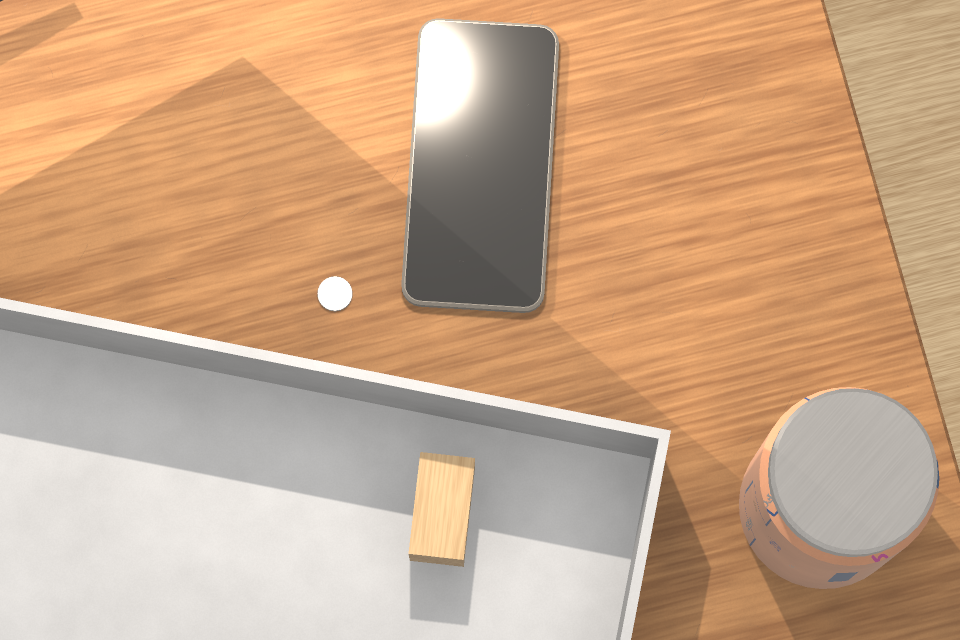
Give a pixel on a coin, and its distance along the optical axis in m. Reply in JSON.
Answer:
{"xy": [334, 293], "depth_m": 1.626}

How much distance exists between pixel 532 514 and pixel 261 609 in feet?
0.483

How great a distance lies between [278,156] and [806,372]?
0.980 ft

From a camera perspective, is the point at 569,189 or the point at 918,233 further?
the point at 918,233

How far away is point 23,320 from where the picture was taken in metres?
1.575

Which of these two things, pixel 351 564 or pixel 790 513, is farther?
pixel 351 564

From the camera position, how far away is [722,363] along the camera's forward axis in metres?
1.622

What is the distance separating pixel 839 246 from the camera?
163.3cm

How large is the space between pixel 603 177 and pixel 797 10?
13.8 cm

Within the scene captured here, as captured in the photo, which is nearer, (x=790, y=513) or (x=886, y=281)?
(x=790, y=513)

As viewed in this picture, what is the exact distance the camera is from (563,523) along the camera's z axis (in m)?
1.603

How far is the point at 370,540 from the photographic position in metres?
1.602

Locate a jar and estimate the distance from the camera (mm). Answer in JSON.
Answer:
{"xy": [838, 488], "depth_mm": 1467}

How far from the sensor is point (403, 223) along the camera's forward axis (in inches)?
64.35

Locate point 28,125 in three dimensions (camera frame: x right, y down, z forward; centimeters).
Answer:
(-23.8, -10.2, 164.4)

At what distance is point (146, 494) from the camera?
1606mm

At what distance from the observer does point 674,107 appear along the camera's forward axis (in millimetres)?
1646

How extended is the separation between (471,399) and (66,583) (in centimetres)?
23.5

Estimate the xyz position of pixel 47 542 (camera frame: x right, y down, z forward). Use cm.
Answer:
(-22.2, 11.4, 160.1)
